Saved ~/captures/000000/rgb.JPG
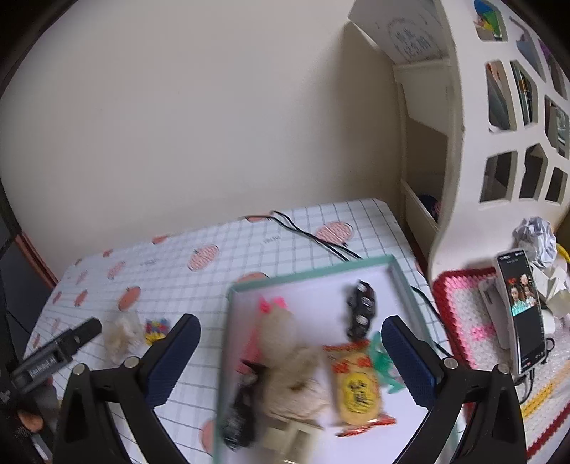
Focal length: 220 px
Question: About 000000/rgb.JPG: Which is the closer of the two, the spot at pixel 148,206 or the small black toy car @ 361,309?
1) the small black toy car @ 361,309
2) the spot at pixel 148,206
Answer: 1

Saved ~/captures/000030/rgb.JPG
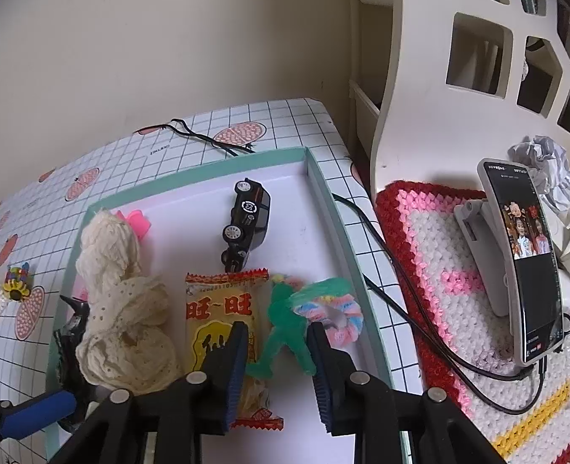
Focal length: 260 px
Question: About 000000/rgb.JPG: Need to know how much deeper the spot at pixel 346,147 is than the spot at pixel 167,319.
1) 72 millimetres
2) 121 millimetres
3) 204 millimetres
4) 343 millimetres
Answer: 2

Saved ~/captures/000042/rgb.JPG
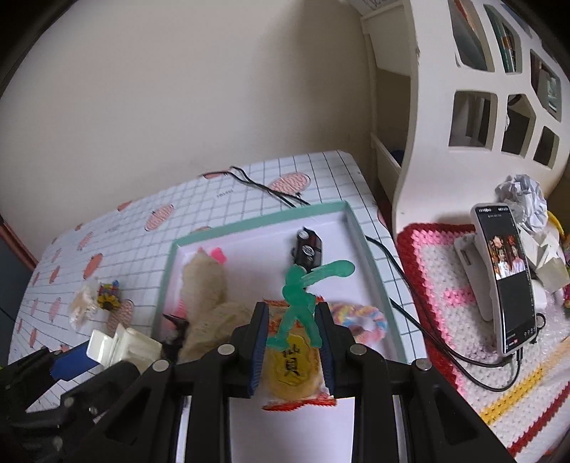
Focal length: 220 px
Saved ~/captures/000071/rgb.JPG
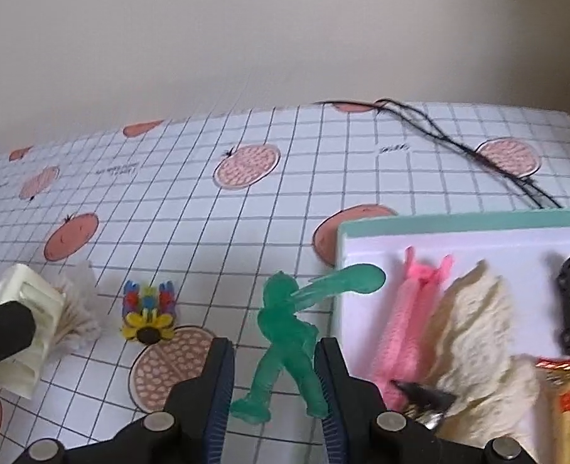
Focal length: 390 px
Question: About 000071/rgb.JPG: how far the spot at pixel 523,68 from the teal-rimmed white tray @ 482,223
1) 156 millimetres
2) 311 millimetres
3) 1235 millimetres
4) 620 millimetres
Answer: 2

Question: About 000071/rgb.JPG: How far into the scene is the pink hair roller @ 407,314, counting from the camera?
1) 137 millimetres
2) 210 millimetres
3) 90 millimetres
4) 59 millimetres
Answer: 2

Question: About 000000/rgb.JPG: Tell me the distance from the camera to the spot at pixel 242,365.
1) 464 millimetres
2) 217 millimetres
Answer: 2

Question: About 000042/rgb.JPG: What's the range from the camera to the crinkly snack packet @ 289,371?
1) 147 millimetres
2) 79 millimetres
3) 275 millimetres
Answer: 1

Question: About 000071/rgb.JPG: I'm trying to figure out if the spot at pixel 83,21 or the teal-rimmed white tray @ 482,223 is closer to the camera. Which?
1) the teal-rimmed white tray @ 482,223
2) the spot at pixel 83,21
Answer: 1

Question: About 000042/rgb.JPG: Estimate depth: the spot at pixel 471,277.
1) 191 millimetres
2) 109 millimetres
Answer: 1

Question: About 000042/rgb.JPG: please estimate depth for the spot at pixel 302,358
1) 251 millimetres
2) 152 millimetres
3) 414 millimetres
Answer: 2

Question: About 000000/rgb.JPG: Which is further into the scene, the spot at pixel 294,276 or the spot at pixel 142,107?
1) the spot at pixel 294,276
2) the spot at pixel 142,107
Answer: 2

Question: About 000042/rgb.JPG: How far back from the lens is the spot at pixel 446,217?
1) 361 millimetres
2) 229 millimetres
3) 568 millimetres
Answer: 2

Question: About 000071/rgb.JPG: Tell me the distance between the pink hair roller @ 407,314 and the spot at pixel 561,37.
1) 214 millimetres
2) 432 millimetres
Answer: 2

